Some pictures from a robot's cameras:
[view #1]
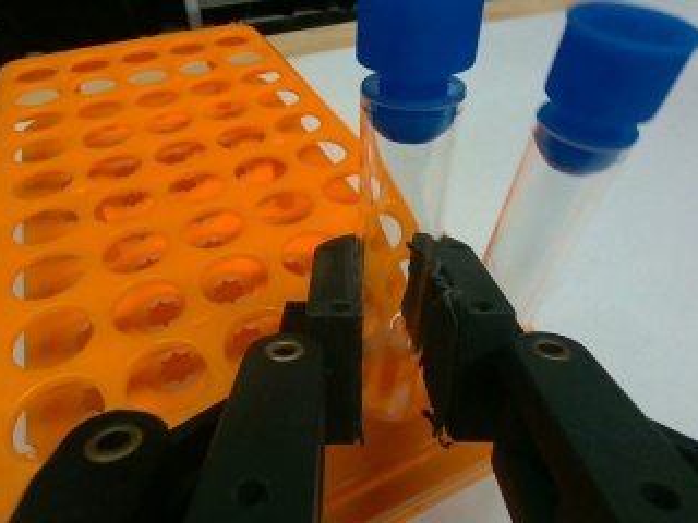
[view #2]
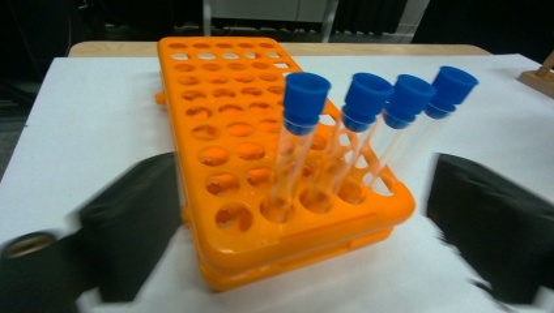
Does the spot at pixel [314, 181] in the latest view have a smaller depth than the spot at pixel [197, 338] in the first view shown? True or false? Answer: False.
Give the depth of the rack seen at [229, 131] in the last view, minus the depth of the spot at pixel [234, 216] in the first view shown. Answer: 0.045 metres.
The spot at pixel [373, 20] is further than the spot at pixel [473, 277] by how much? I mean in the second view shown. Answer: 2.203 metres.
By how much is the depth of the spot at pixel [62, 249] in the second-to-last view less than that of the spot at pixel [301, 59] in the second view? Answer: 0.270 metres.
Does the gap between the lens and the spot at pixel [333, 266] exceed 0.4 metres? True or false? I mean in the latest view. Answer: False.
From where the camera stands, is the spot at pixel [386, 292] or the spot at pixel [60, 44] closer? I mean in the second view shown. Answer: The spot at pixel [386, 292].
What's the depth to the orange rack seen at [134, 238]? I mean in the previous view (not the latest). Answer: 0.140 metres.
